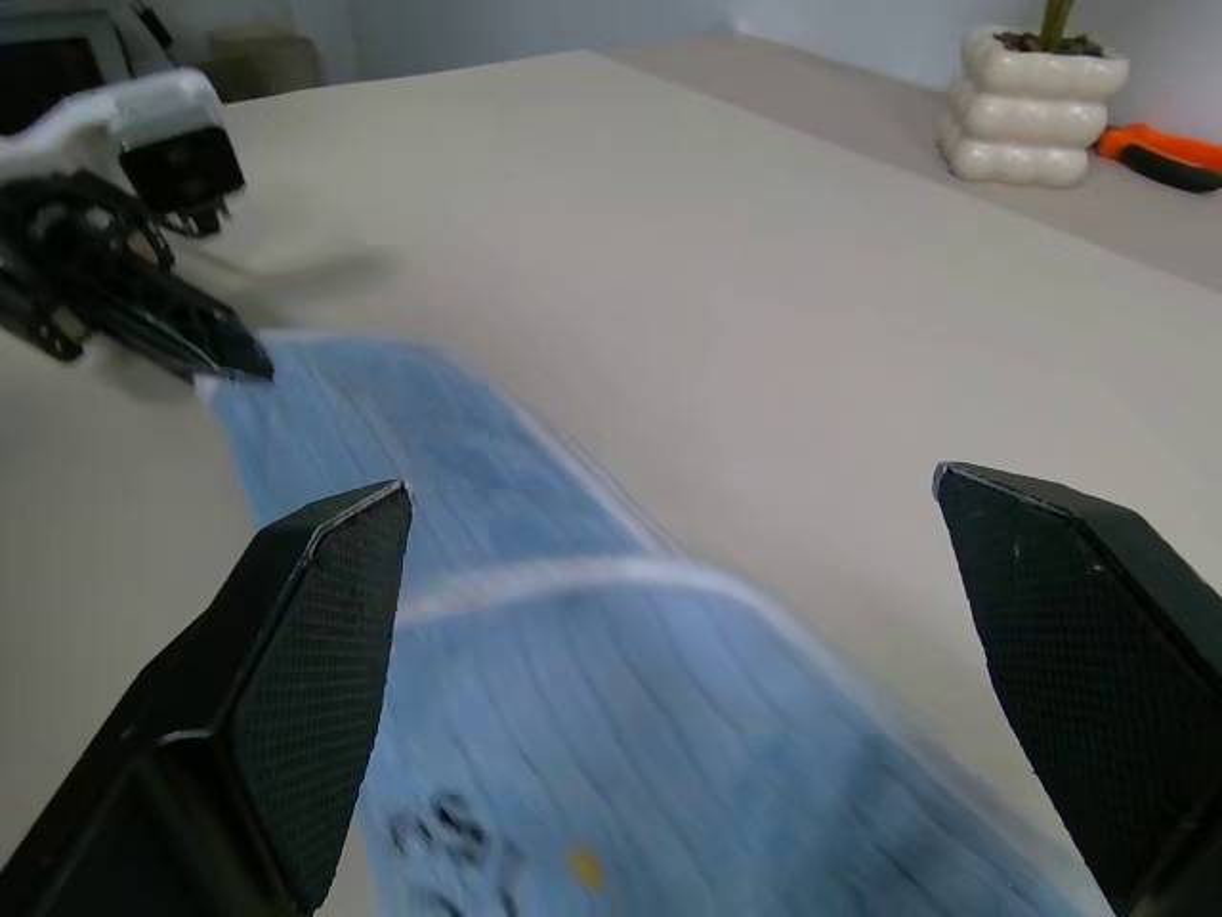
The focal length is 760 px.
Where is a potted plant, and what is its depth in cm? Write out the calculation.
Pixel: (1020, 125)
Edge pixels: (962, 74), (1105, 114)
Apparent size = sqrt((1105 - 962)**2 + (114 - 74)**2) = 148 px
Physical size ~ 9.4 cm
Depth = focal length * physical size / apparent size = 760 * 9.4 / 148 = 48.3 cm
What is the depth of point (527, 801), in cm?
17.4
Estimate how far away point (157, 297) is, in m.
0.271
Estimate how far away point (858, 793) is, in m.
0.176
